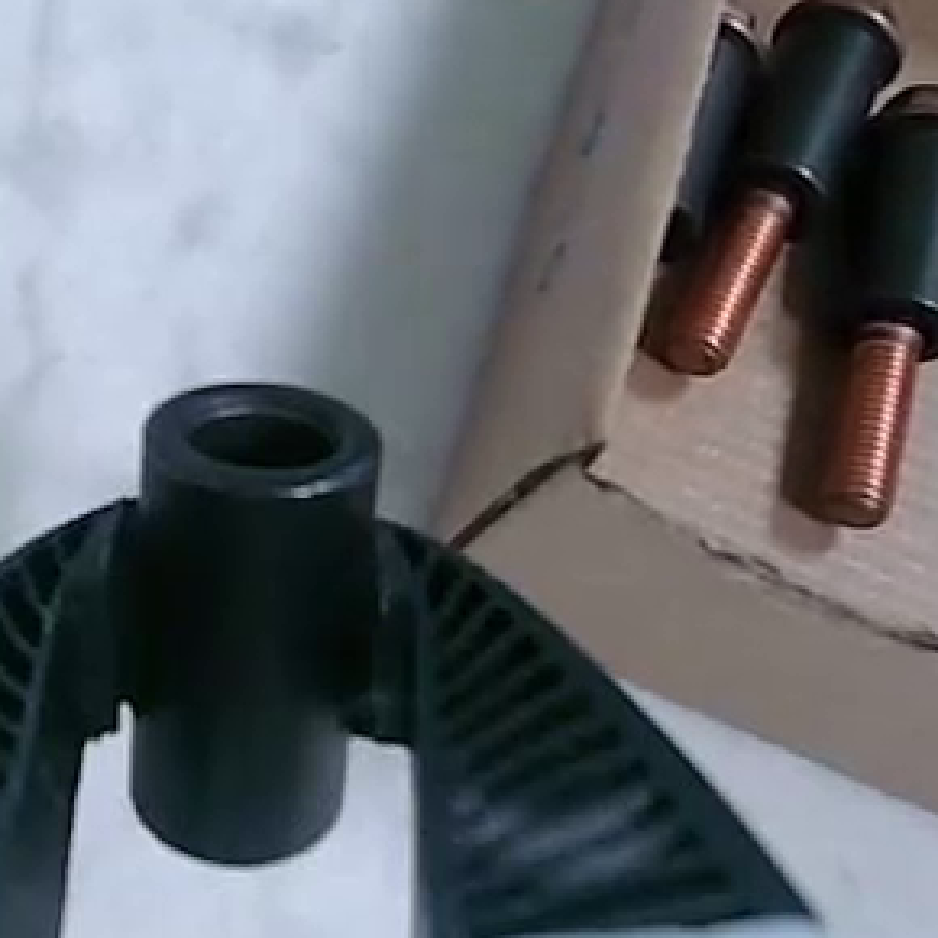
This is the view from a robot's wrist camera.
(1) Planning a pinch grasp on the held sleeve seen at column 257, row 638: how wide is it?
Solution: 2.1 cm.
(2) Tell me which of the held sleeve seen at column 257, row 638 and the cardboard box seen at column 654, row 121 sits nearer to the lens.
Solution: The held sleeve.
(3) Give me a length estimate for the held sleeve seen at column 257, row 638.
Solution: 4.1 cm.
